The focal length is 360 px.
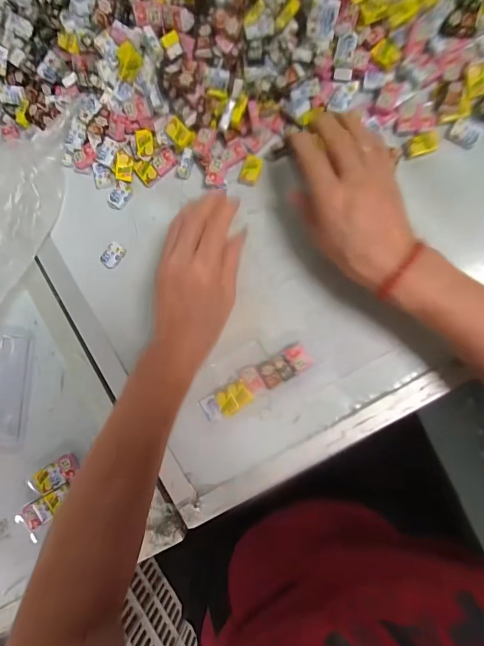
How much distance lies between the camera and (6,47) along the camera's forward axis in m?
0.39

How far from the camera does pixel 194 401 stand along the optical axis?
367 millimetres

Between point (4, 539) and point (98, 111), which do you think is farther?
point (4, 539)

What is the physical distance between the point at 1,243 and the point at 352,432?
404 millimetres

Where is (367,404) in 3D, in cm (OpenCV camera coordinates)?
(12.1, 7.9, 34.2)

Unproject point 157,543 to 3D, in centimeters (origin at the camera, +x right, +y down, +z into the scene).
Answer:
(-9.1, 23.7, 37.7)

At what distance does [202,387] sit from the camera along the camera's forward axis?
0.37 metres

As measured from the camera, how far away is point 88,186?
1.307 ft

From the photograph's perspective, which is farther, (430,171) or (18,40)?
(18,40)

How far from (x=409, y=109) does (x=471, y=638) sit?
40.1 cm

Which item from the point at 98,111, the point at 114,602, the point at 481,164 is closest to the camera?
the point at 114,602

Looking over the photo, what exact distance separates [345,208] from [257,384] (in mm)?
182

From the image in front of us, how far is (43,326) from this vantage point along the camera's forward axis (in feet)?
1.35

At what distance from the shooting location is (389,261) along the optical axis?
10.58 inches

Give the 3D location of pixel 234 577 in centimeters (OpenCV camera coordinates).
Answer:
(-0.7, 26.4, 36.2)

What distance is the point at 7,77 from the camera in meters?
0.40

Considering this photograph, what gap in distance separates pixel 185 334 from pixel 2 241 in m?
0.25

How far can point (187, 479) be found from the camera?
37.2 centimetres

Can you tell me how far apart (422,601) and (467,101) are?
40.7 centimetres

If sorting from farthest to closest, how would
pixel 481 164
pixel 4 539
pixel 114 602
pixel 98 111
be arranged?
pixel 4 539, pixel 98 111, pixel 481 164, pixel 114 602

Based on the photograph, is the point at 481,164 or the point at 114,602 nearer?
the point at 114,602

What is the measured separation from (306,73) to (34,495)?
1.700 ft

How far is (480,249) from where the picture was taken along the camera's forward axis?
13.11 inches
